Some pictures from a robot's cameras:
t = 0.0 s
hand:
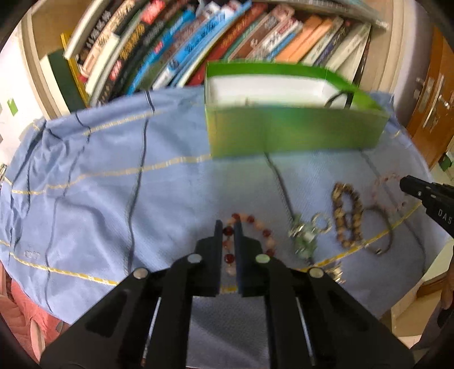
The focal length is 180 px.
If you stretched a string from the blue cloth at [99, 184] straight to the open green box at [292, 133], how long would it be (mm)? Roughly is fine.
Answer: 266 millimeters
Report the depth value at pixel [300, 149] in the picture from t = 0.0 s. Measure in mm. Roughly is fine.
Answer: Its depth is about 214 millimeters.
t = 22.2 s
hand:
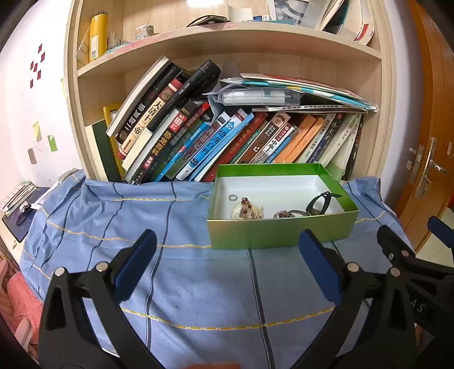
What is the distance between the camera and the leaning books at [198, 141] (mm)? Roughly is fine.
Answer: Depth: 423 millimeters.
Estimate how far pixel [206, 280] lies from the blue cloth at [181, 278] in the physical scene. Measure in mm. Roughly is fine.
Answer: roughly 41 millimeters
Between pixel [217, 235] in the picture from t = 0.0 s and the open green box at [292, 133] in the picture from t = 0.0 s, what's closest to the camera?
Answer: The nearer one is pixel [217, 235] in the picture from t = 0.0 s.
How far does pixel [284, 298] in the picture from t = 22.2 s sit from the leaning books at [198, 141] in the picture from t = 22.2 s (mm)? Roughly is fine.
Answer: The distance is about 381 millimeters.
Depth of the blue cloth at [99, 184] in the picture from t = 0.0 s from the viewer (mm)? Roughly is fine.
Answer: 200 millimeters from the camera.
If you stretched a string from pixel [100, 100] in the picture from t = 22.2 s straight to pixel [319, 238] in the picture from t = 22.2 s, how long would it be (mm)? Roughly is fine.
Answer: About 664 millimeters.
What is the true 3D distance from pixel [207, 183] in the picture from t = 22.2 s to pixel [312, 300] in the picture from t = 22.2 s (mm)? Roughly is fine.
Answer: Approximately 367 millimeters.
